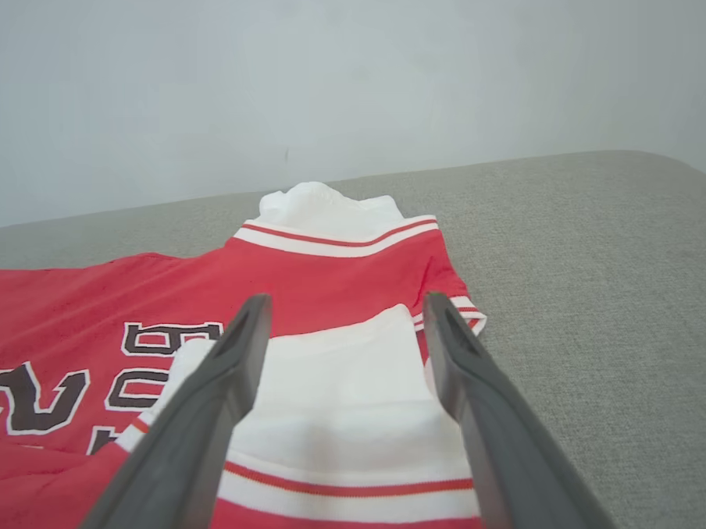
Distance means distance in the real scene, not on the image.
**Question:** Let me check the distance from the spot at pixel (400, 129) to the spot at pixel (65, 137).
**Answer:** 52.1cm

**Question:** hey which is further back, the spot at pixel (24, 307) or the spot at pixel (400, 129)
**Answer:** the spot at pixel (400, 129)

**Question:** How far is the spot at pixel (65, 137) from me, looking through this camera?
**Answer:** 61.1cm

